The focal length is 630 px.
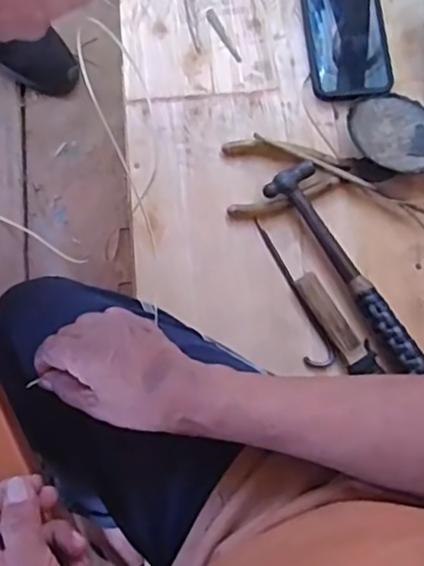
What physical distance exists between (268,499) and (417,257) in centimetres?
30.1

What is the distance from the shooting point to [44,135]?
991 mm

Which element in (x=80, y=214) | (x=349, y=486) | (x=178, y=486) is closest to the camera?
(x=349, y=486)

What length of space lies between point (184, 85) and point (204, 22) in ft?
0.26

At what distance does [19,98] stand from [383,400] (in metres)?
0.81

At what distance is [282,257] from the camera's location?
636 millimetres

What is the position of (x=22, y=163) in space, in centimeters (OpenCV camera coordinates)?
(-30.2, -19.1, 97.3)

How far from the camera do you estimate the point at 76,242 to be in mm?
951

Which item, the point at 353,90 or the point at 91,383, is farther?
the point at 353,90

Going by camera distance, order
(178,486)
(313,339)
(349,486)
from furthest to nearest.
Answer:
(313,339)
(178,486)
(349,486)

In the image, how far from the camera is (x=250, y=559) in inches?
15.86

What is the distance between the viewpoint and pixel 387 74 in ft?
2.22

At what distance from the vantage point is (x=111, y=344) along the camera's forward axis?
447mm

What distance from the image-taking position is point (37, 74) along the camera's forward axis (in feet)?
3.24

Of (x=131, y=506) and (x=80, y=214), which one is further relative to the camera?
(x=80, y=214)

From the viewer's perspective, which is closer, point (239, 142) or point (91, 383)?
point (91, 383)

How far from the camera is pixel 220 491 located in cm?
47.2

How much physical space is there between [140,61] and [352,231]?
0.29 meters

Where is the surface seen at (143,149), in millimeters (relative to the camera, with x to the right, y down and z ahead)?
(-72, -141, 654)

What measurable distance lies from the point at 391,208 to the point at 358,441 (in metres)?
0.31

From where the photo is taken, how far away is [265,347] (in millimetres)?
616

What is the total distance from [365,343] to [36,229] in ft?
1.81

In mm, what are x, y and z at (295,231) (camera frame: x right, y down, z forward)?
(80, -52, 636)
